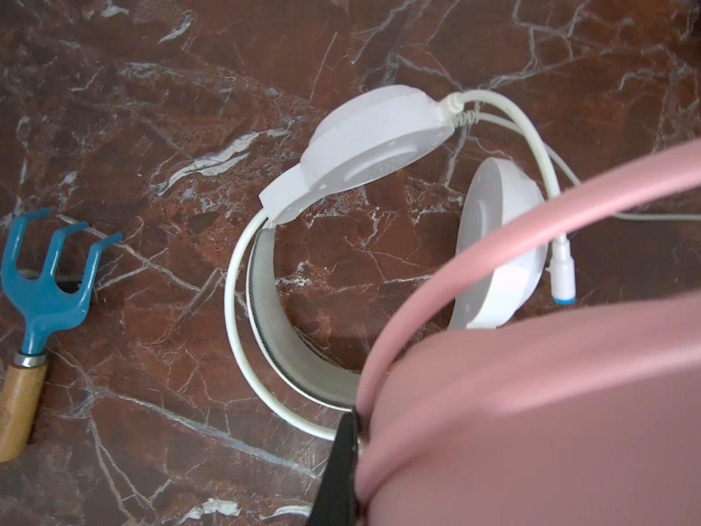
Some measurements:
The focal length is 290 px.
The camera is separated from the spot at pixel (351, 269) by 250 millimetres.
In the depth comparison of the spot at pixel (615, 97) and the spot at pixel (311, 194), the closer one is the spot at pixel (311, 194).
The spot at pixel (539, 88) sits 238 millimetres from the camera.
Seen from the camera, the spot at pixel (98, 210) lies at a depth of 267 millimetres.
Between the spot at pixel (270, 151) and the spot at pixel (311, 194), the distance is 84 millimetres.
